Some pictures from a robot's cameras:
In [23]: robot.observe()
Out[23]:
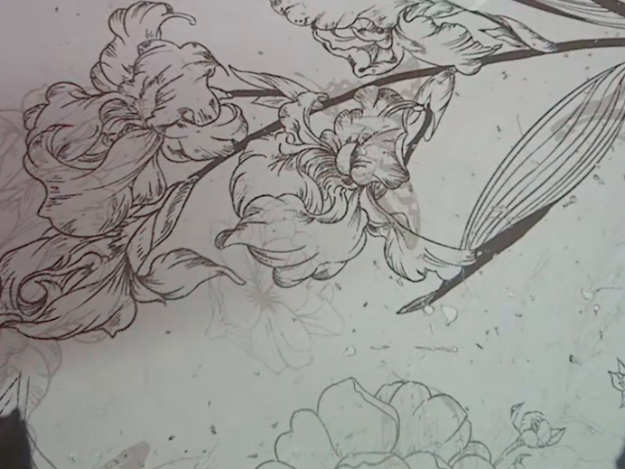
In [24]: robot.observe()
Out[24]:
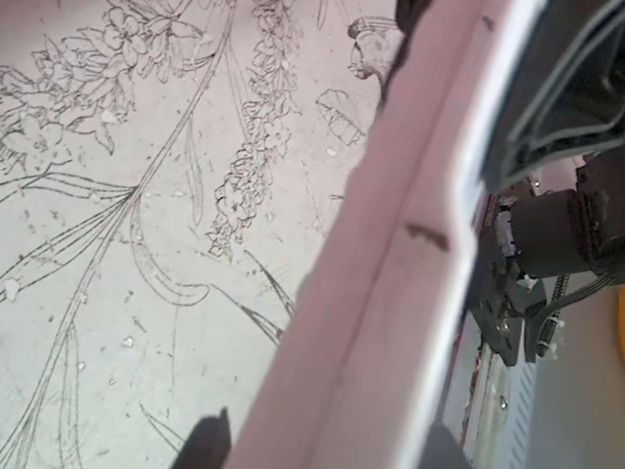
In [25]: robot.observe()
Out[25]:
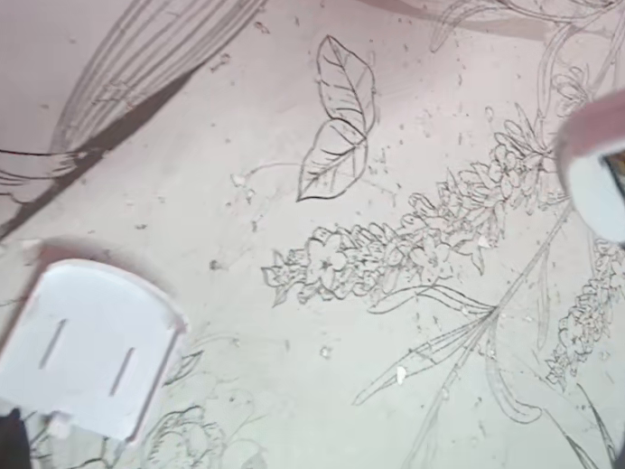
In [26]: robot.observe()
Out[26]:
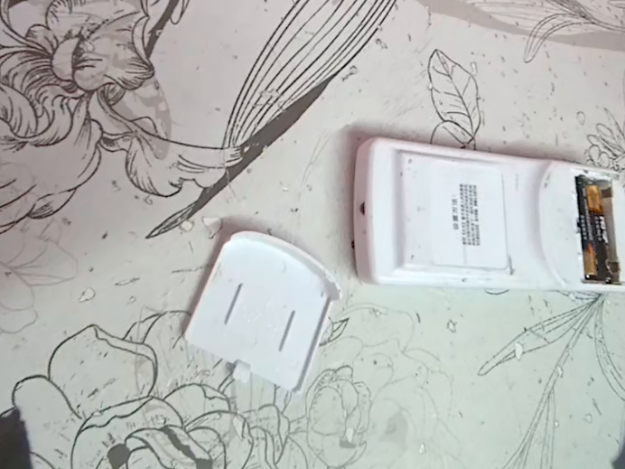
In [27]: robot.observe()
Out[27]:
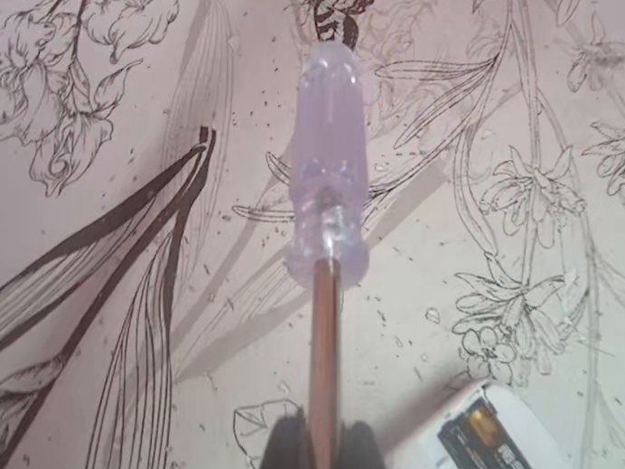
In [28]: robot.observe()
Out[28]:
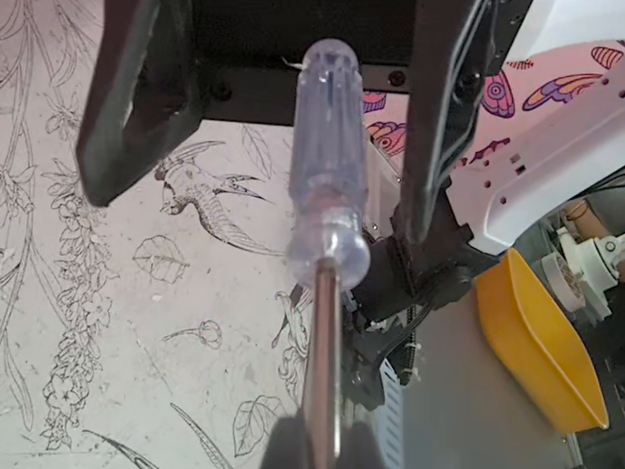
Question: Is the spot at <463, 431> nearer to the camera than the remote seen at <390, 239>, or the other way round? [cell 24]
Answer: the remote seen at <390, 239>

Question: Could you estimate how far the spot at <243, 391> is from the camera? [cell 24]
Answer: 0.273 meters

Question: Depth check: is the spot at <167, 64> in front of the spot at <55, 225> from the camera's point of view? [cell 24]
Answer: no

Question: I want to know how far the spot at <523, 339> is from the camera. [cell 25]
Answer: 0.297 meters

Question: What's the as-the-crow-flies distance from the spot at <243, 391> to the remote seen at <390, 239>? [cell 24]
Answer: 0.208 meters

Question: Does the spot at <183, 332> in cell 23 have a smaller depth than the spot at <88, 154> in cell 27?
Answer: yes

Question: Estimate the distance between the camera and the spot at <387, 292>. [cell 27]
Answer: 0.285 meters

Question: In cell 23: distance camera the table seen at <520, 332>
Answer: 0.281 meters

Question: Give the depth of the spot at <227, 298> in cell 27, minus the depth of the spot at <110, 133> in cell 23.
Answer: 0.040 meters

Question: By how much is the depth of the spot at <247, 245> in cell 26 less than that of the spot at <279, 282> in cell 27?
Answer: 0.059 meters

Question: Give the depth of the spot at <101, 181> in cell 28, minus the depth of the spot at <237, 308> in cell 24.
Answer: -0.146 meters

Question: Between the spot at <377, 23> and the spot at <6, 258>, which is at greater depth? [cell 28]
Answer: the spot at <6, 258>

